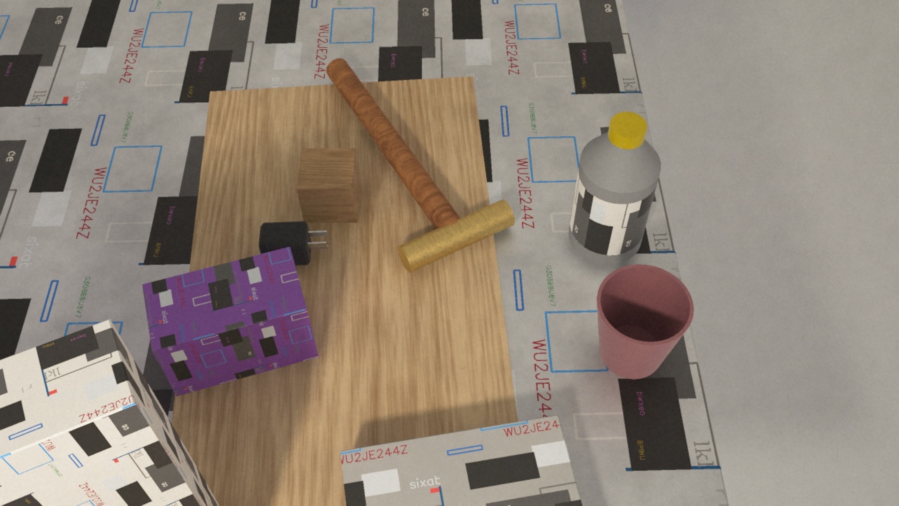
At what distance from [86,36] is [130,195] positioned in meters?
0.254

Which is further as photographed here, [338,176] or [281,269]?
[338,176]

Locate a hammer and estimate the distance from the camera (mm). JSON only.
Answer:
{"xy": [418, 182], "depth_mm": 860}

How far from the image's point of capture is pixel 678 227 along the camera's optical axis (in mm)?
2008

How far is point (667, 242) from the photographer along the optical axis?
84.8 cm

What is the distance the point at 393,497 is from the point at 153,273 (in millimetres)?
328

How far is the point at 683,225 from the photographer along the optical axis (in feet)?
6.600

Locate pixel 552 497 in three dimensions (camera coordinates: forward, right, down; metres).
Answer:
(0.662, 0.075, 0.179)

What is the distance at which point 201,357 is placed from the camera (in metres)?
0.722

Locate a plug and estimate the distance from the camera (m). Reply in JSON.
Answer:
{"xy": [291, 238], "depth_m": 0.808}

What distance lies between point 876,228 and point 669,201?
45.2cm

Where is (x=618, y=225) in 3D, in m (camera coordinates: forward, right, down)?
(0.786, 0.147, -0.024)

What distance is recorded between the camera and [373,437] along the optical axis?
733 mm

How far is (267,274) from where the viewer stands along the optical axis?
0.735 metres

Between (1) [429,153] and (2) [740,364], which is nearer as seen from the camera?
(1) [429,153]

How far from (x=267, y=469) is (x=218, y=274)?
161 mm

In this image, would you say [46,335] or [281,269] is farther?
[46,335]

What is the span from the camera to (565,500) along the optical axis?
26.03 inches

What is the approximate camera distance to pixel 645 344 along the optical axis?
0.696 meters
